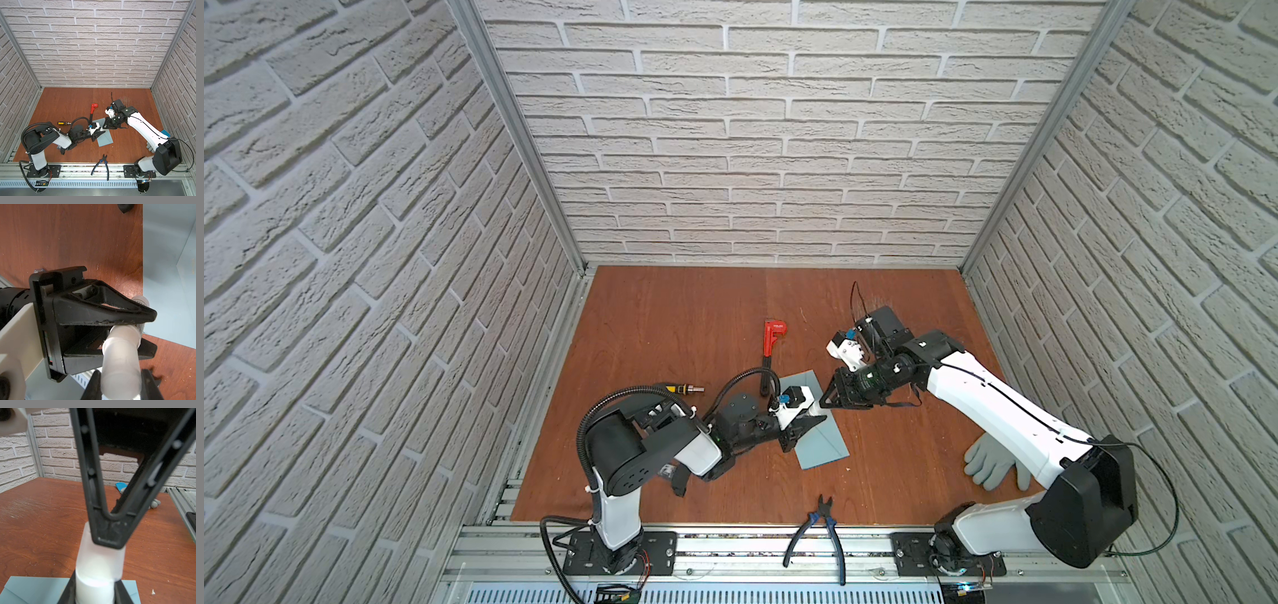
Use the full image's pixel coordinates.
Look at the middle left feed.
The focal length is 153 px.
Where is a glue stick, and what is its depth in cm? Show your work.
Position in the image: (122, 347)
Opposite edges: (103, 361), (139, 363)
Apparent size = sqrt((139 - 103)^2 + (363 - 361)^2) = 36 px
Actual size: about 2.2 cm
Distance from the camera = focal length * actual size / apparent size = 153 * 2.2 / 36 = 9.4 cm
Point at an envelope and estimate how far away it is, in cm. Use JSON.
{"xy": [171, 229], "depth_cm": 20.1}
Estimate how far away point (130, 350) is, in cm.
10.0
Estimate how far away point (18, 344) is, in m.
0.110
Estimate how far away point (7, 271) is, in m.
0.508
